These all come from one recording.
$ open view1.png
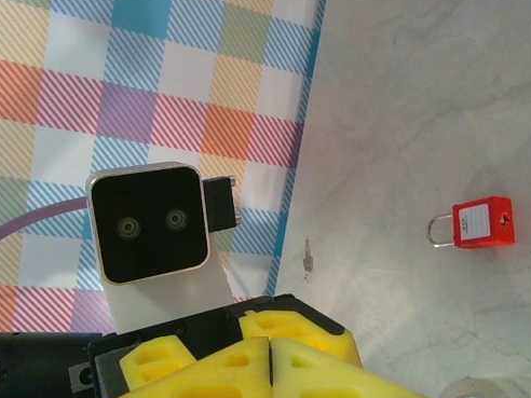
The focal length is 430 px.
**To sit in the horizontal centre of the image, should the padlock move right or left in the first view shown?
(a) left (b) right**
(a) left

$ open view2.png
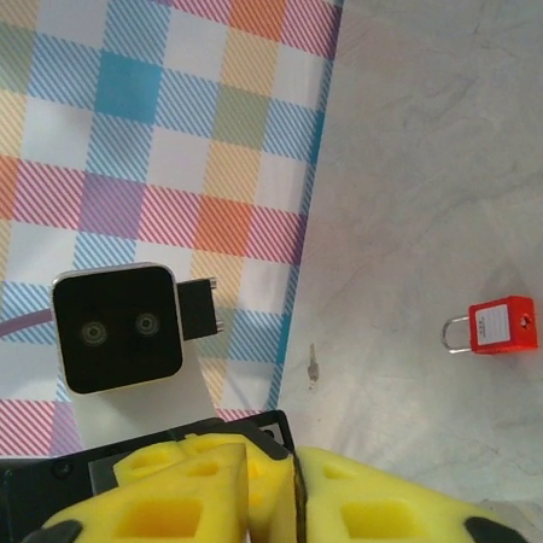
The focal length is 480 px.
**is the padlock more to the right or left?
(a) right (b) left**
(a) right

